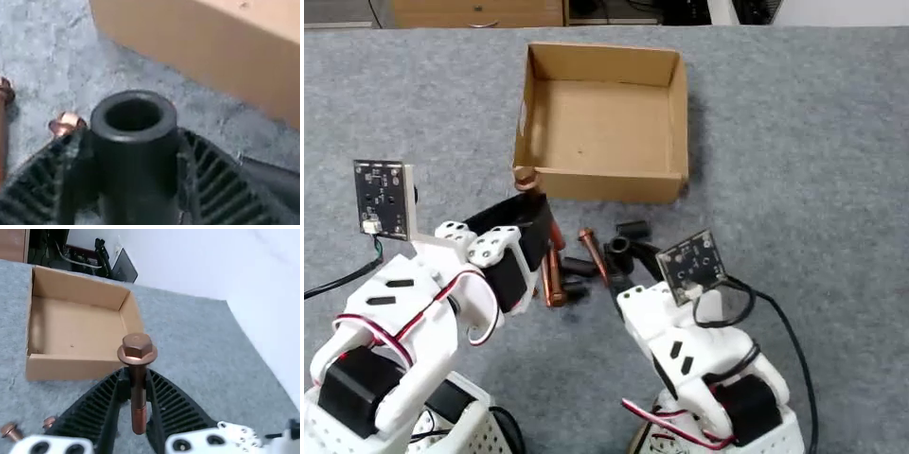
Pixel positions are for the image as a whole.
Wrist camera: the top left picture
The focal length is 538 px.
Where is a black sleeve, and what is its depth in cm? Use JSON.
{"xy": [134, 151], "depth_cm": 12.2}
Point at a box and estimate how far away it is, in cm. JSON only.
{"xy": [259, 62], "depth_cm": 26.1}
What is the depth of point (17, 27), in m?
0.333
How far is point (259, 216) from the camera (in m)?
0.104
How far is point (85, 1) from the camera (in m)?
0.342
